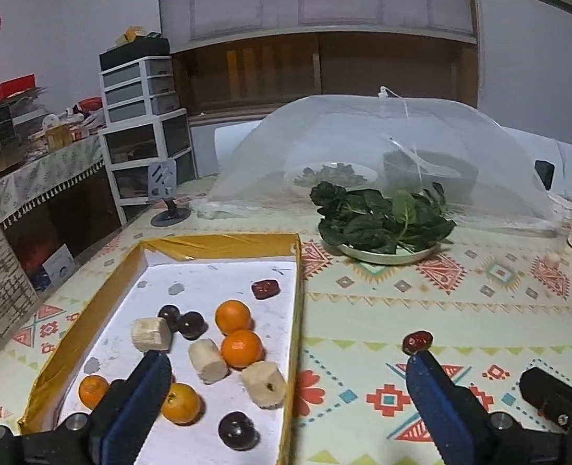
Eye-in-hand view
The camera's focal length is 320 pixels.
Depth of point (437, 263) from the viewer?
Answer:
40.0 centimetres
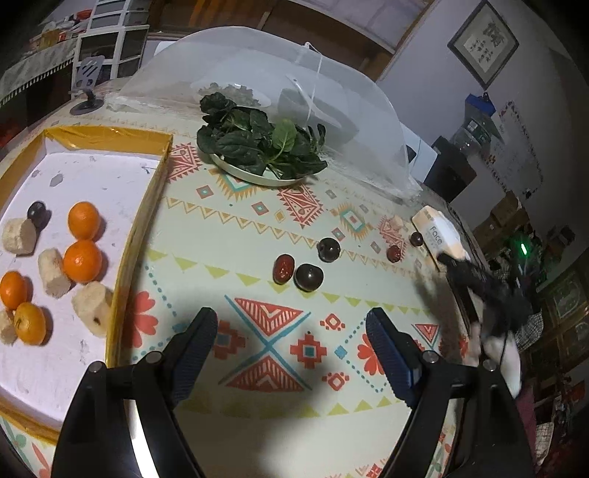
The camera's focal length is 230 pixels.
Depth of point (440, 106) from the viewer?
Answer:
108.8 centimetres
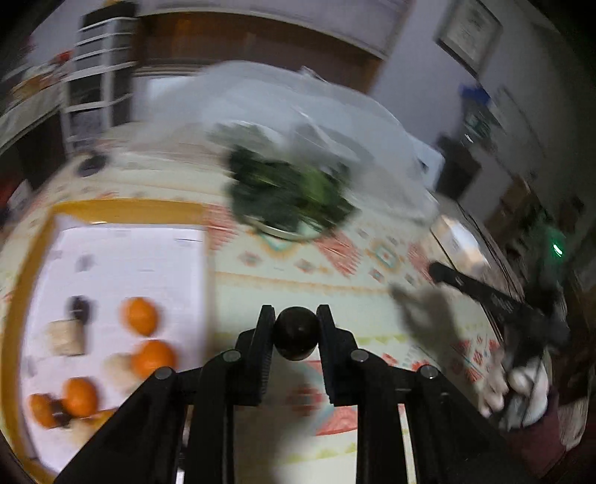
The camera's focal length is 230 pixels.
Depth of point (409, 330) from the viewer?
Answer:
27.3 centimetres
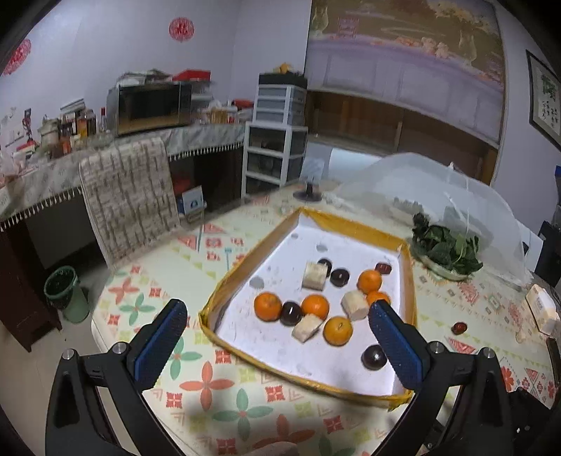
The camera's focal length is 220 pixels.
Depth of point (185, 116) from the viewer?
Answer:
109.8 centimetres
